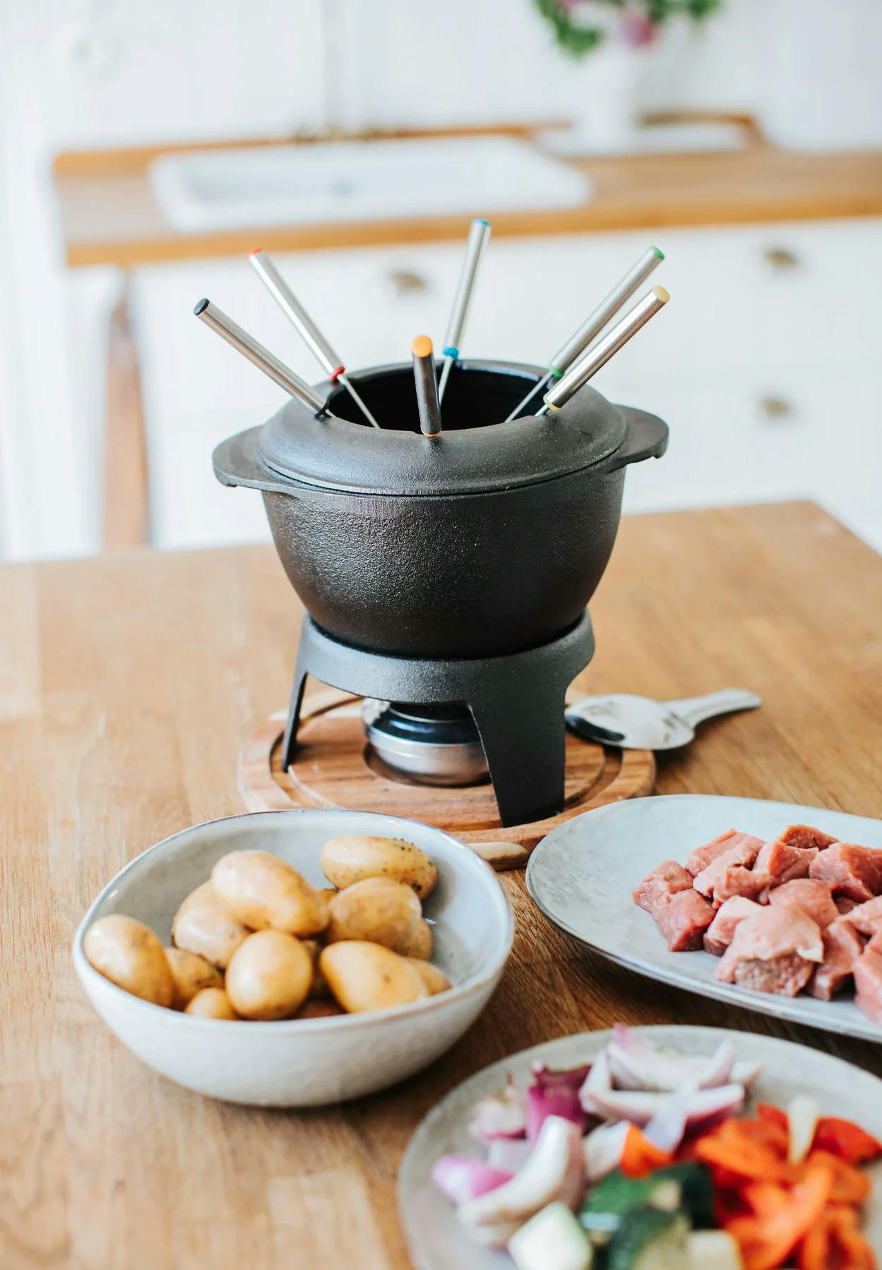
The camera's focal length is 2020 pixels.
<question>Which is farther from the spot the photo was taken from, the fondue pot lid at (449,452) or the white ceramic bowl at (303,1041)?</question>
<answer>Comparing the white ceramic bowl at (303,1041) and the fondue pot lid at (449,452), the more distant object is the fondue pot lid.</answer>
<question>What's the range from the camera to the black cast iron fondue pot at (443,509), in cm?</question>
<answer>From the viewpoint of this photo, the black cast iron fondue pot at (443,509) is 97.0 centimetres away.</answer>
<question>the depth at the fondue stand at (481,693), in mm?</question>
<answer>The distance between the lens and the fondue stand at (481,693) is 1027 millimetres.</answer>
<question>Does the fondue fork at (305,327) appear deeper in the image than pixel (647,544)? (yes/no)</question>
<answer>no</answer>
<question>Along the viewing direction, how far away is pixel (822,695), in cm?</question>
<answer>Relative to the camera, pixel (822,695) sits at a depth of 119.2 centimetres.</answer>
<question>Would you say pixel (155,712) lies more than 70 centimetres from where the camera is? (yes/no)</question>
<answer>yes</answer>
